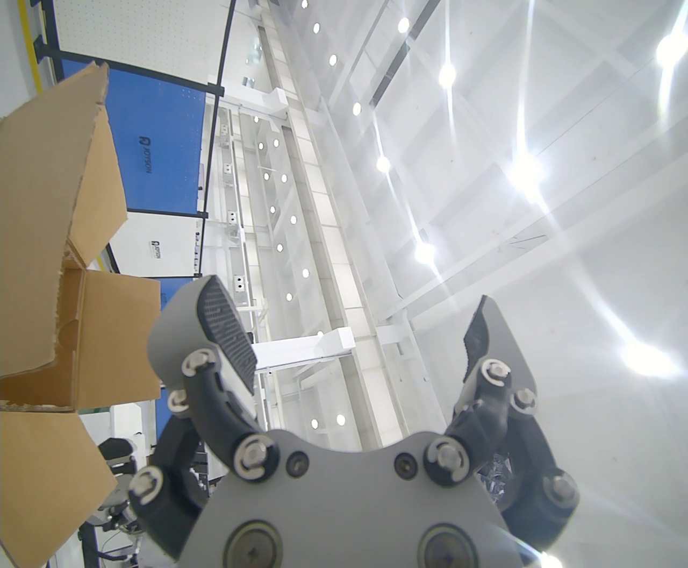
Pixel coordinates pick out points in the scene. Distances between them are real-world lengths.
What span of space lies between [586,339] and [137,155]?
5.174 m

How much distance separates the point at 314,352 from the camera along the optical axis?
18.985 ft

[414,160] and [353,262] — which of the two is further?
[353,262]

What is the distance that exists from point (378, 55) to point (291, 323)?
6.678m

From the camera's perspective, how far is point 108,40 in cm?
139.6

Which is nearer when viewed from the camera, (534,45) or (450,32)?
(534,45)

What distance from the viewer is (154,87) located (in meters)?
1.673

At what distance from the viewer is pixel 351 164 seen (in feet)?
20.001

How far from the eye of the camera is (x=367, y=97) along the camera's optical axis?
5.446 m

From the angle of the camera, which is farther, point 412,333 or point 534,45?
point 412,333

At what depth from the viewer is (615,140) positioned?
105.28 inches

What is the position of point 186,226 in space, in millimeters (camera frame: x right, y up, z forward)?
(-1842, 647, 2822)

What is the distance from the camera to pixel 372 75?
5255mm

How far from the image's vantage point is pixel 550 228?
3.314 meters

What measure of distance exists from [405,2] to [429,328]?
19.996 ft

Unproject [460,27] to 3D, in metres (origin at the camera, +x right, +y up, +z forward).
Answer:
(1.751, 4.131, 3.834)

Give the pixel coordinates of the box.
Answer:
(80, 322)

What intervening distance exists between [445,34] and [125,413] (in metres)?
6.296
